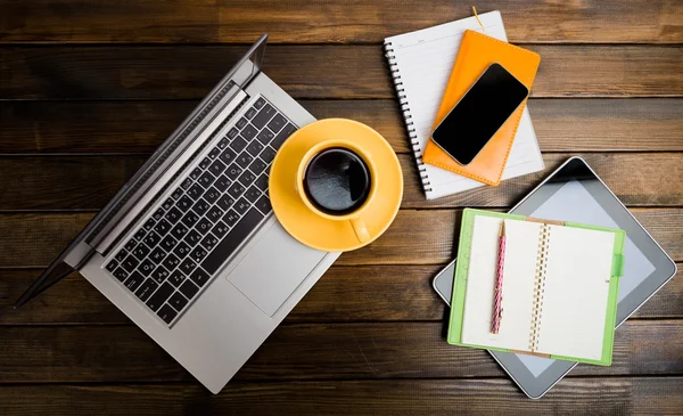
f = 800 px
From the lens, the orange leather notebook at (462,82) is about 98.2 cm away.
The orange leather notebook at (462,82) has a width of 9.9 cm.
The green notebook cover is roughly 20.1 cm across.
